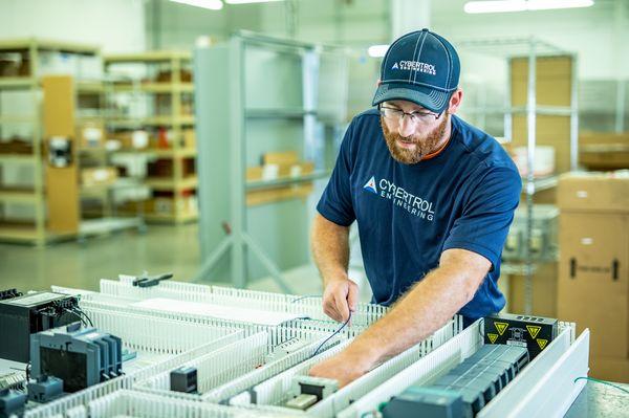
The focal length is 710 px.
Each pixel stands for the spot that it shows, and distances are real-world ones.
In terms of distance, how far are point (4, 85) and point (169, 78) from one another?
2.32 meters

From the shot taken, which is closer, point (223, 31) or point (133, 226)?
point (133, 226)

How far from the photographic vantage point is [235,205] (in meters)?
4.99

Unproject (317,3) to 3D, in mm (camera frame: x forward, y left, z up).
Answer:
(13797, -51, 4004)

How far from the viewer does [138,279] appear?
1964 millimetres

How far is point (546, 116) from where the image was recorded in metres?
5.93

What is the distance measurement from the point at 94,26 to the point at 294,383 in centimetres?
1089

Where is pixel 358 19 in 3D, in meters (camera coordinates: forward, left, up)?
(13.75, -0.84, 3.69)

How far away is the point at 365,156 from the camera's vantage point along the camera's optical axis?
2.06 metres

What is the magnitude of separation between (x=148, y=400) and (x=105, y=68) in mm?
10061

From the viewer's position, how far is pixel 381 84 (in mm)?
1750

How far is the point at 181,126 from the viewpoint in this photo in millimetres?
10578

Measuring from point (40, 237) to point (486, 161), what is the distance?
723 cm

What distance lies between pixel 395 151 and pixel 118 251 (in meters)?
6.48

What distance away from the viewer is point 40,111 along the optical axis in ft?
26.6

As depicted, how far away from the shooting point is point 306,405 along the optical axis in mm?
1146

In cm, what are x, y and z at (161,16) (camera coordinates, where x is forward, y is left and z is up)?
(1410, 304, 384)

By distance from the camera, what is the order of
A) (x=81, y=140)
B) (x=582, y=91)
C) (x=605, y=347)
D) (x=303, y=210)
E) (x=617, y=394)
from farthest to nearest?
(x=582, y=91), (x=81, y=140), (x=303, y=210), (x=605, y=347), (x=617, y=394)

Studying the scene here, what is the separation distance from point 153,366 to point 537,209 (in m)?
4.50

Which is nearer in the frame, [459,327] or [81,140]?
[459,327]

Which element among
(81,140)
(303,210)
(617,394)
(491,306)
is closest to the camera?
(617,394)

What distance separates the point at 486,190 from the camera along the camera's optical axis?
176 centimetres

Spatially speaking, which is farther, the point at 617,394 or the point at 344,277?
the point at 344,277
